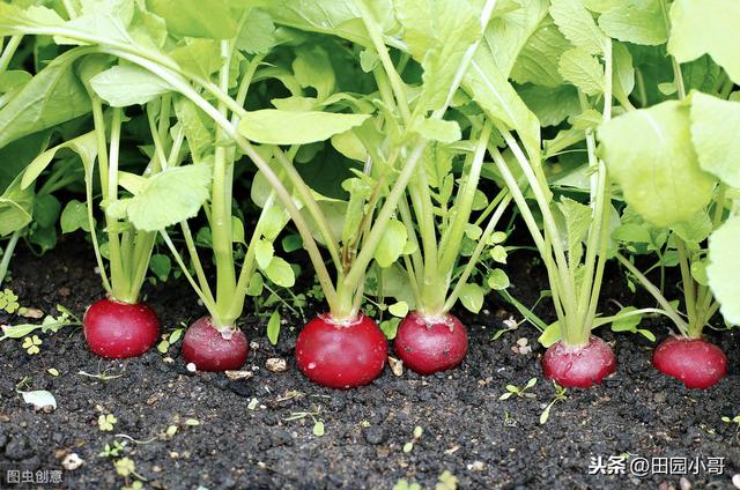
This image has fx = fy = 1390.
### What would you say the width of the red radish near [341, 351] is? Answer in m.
0.034 m

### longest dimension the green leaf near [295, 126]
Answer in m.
0.044 m

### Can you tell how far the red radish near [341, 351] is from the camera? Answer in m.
0.511 m

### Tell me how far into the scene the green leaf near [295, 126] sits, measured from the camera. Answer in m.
0.474 m

